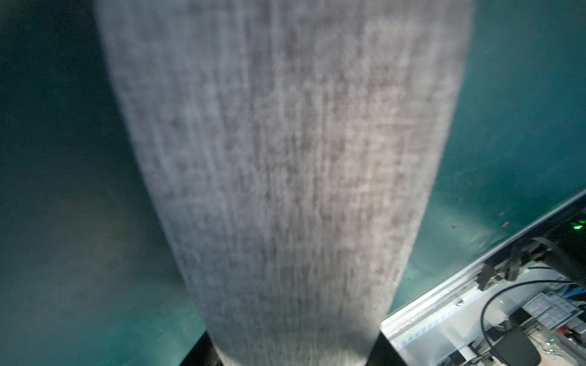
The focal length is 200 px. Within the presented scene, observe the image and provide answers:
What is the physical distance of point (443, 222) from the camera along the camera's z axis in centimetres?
14.1

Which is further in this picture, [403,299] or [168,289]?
[403,299]

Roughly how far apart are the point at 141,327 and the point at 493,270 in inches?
12.69

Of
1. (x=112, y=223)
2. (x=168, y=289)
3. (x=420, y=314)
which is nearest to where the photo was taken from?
(x=112, y=223)

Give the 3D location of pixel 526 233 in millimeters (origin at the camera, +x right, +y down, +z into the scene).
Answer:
(257, 38, 222)

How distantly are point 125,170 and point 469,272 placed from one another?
0.316m

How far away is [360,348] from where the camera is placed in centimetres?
7.1

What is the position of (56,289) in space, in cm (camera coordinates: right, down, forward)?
(-8.1, 3.1, 7.1)

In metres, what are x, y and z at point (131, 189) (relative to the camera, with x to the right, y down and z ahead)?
(-0.048, -0.002, 0.062)

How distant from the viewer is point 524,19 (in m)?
0.076

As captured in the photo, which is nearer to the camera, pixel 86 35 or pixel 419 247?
pixel 86 35

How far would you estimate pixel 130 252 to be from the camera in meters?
0.073

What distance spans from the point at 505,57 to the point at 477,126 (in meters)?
0.027

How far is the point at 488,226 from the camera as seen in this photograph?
0.570 ft

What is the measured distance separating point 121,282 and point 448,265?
0.245 meters

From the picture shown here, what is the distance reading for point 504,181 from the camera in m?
0.139

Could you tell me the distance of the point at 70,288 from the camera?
0.237 ft

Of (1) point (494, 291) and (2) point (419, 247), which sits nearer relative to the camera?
(2) point (419, 247)

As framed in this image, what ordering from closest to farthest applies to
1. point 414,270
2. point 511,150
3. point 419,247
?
point 511,150 < point 419,247 < point 414,270

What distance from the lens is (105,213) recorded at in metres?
0.063

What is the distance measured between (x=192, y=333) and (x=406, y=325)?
252 mm

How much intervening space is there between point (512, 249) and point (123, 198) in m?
0.338

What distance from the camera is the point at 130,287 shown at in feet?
0.266
